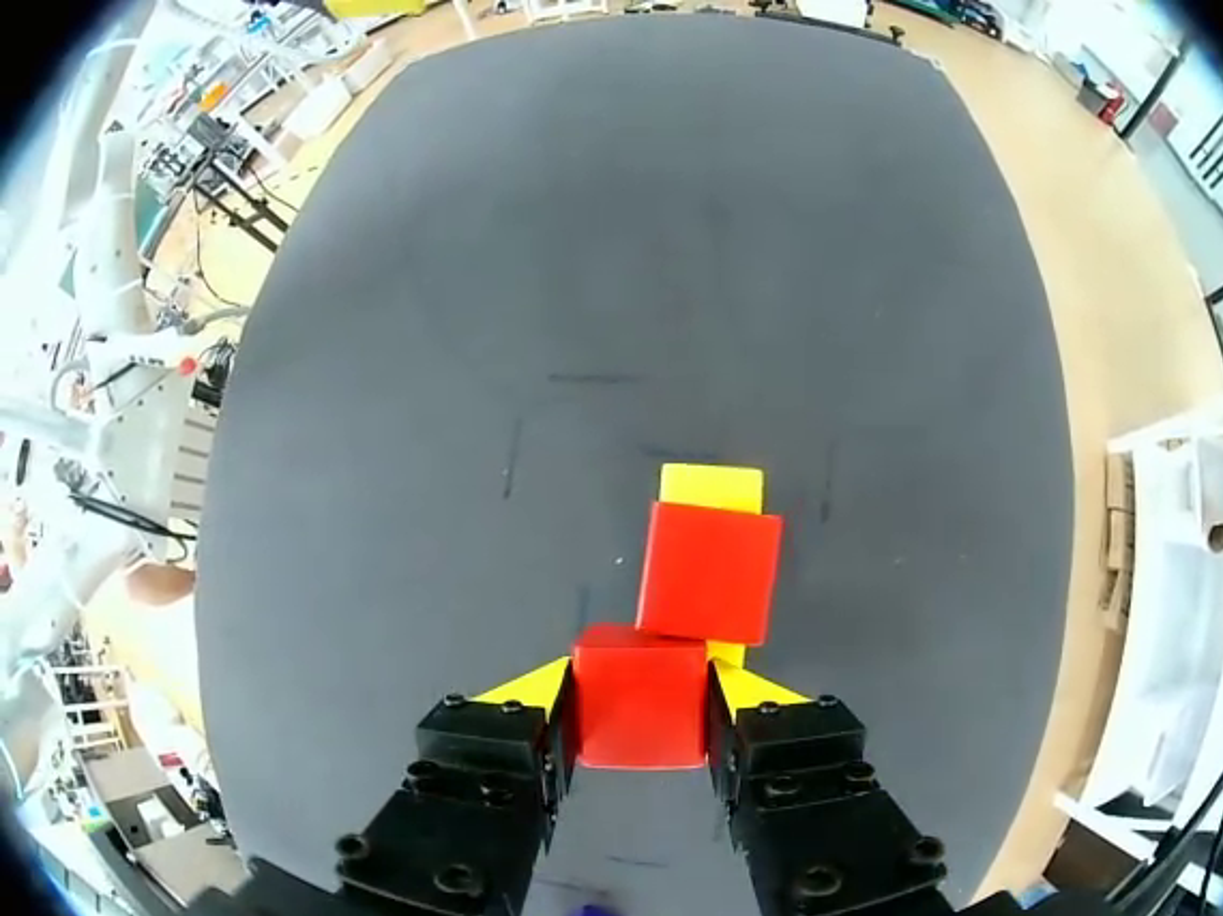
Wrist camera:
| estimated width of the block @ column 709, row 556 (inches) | 1 |
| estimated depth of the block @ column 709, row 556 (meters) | 0.10 |
